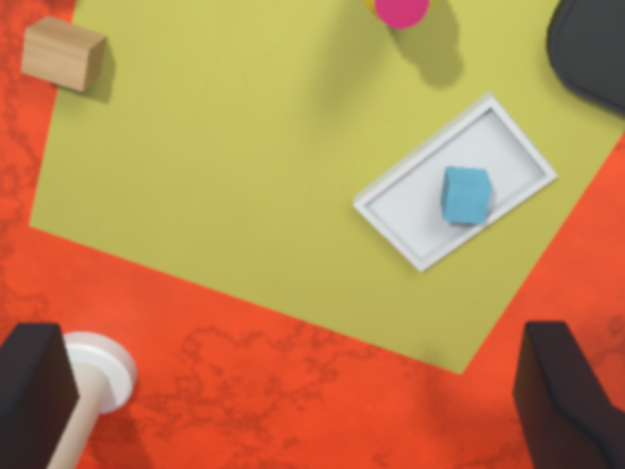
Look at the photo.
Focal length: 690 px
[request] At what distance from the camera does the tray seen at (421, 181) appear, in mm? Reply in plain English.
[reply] The distance between the lens and the tray seen at (421, 181) is 558 millimeters.
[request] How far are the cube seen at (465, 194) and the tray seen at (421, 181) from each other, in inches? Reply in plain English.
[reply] The cube seen at (465, 194) and the tray seen at (421, 181) are 1.8 inches apart.
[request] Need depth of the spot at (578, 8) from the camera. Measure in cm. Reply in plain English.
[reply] The z-distance from the camera to the spot at (578, 8) is 47.8 centimeters.
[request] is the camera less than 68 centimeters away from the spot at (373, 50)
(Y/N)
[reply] Y
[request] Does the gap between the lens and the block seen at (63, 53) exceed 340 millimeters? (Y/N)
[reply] Y
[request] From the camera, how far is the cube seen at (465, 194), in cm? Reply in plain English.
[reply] The cube seen at (465, 194) has a depth from the camera of 52.4 centimeters.
